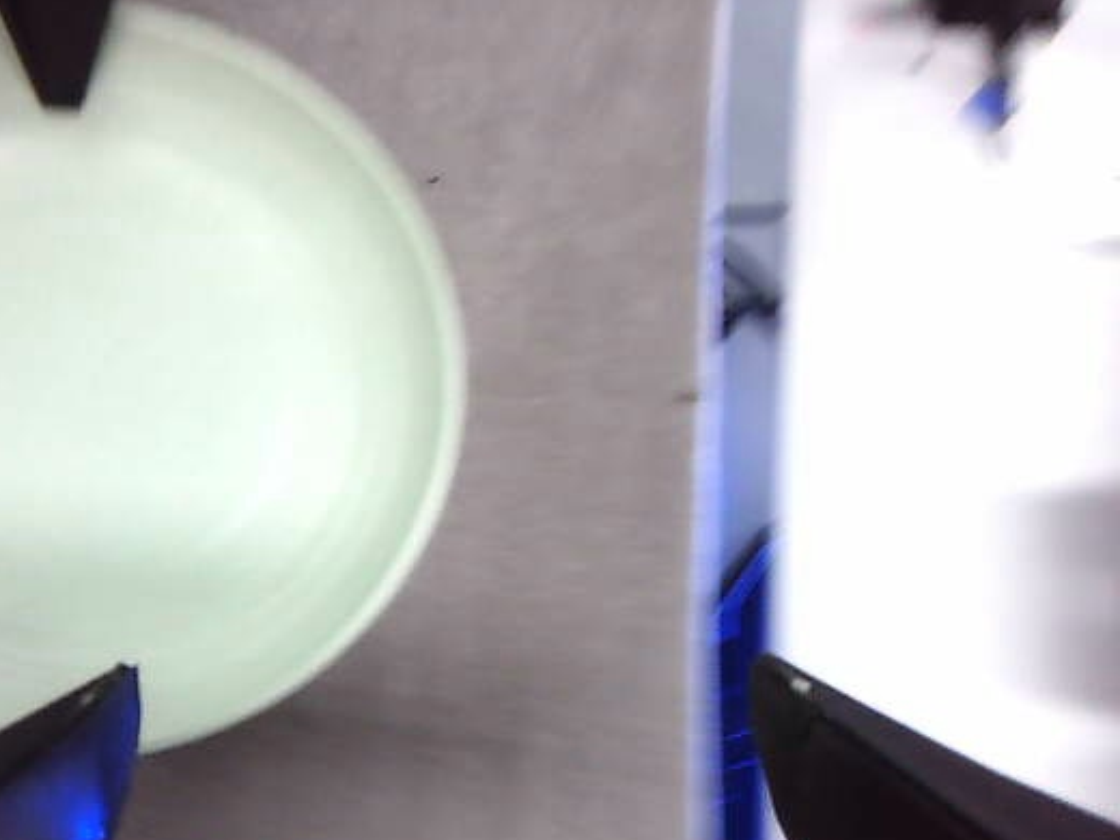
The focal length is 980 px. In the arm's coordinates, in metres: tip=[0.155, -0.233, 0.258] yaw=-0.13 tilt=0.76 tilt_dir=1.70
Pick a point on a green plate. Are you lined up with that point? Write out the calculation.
Green plate: pixel (85, 375)
Going straight down, the gripper lands at: (611, 805)
Gap right in the picture ≈ -0.110 m
Gap up in the picture ≈ 0.096 m
Picture right, in the arm's axes = (cos(yaw), sin(yaw)) = (cos(-0.13), sin(-0.13)) = (0.992, -0.130)
Picture up, in the arm's axes = (-sin(yaw), cos(yaw)) = (0.130, 0.992)
Move = gap right · picture right + gap up · picture up = -0.110 · (0.992, -0.130) + 0.096 · (0.130, 0.992) = (-0.097, 0.110) m
Goal = tip + move = (0.155, -0.233) + (-0.097, 0.110) = (0.058, -0.123) m
Length of the move = √((-0.097)² + 0.110²) = 0.147 m
Lined up (within 0.02 m)? 0.147 ≥ 0.02, so no
